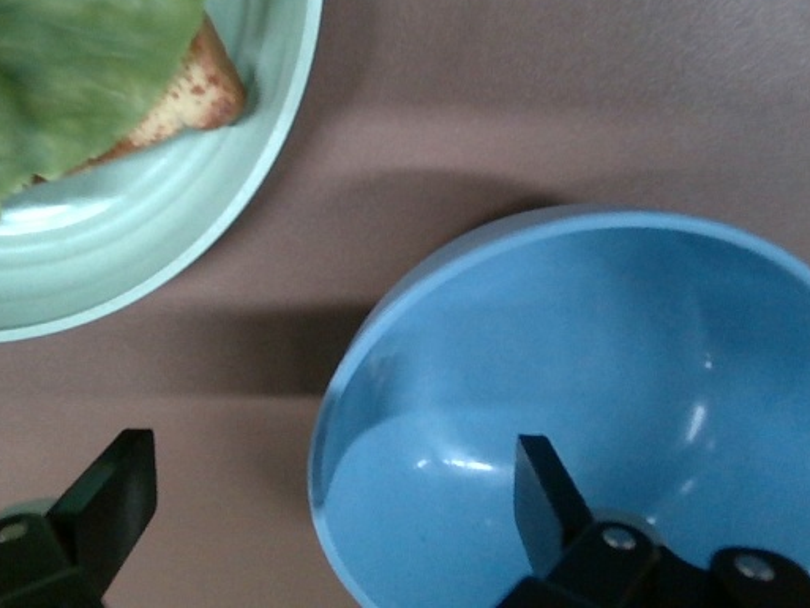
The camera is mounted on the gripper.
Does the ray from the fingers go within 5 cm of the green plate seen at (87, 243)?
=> No
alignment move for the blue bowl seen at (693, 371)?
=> Right: 10.6 cm / up: 2.0 cm
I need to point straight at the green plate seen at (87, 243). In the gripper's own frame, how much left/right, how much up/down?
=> Left: 7.1 cm / up: 5.9 cm
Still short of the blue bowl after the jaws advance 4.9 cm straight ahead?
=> No
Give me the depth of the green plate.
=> 17.3 cm
